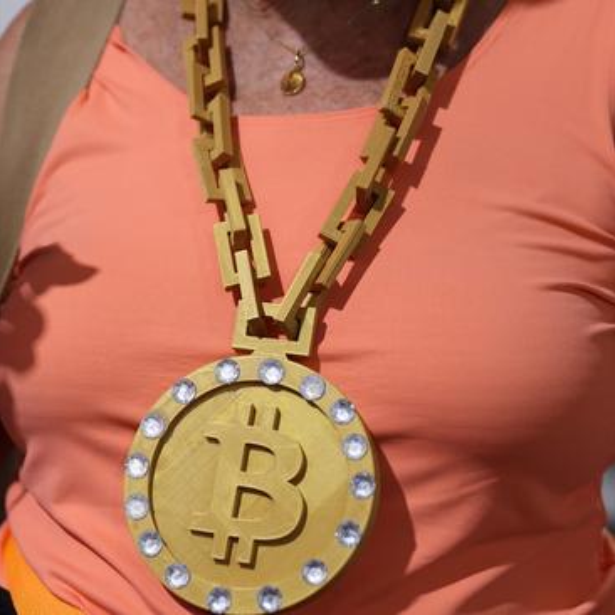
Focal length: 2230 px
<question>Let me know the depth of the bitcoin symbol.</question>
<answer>4.5 feet</answer>
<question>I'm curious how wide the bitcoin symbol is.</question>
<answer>0.2 feet</answer>
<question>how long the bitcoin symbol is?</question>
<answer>0.3 feet</answer>
